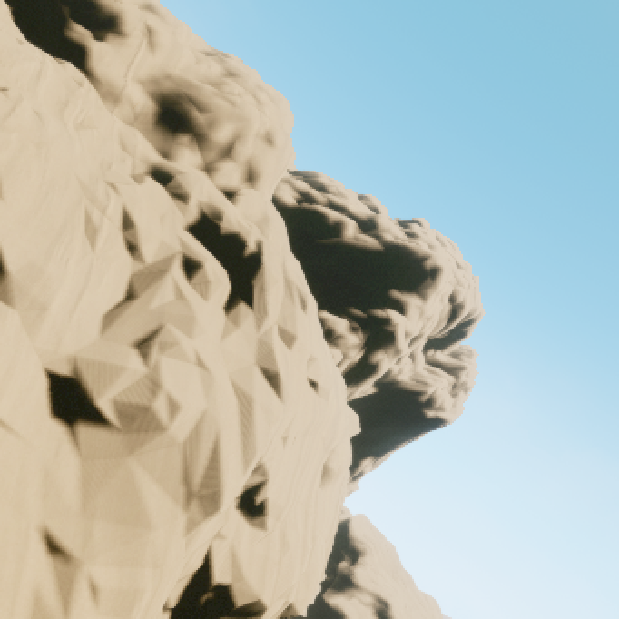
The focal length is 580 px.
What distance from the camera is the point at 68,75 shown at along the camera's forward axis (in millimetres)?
21374

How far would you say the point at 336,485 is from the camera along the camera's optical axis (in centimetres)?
2318

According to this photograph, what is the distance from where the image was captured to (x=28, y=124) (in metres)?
16.2

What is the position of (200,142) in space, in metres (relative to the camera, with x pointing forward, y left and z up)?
(24.74, 4.32, 6.88)

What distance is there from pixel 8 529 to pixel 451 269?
36.5 meters

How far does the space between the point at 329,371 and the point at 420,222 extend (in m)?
28.4

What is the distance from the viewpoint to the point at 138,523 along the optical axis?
1276cm

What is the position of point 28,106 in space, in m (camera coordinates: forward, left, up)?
(16.93, 7.51, 5.53)

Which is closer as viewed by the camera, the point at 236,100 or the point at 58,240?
the point at 58,240

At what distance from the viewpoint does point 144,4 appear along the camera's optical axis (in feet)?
91.6

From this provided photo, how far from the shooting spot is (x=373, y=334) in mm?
38295

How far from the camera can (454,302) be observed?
47.2m

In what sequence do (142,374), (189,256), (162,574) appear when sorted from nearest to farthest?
1. (162,574)
2. (142,374)
3. (189,256)

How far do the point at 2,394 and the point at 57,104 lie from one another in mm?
11218

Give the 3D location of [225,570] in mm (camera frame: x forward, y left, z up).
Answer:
(16519, 2224, -7295)

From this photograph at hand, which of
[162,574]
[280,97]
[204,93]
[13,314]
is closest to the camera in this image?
[162,574]

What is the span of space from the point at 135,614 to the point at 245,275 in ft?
35.7

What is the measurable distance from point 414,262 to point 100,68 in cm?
2376

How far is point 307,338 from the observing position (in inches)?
788

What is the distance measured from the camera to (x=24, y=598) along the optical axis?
10.7m

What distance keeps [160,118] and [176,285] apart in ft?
32.7

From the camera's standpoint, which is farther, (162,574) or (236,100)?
(236,100)

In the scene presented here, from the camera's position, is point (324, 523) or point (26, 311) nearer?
point (26, 311)
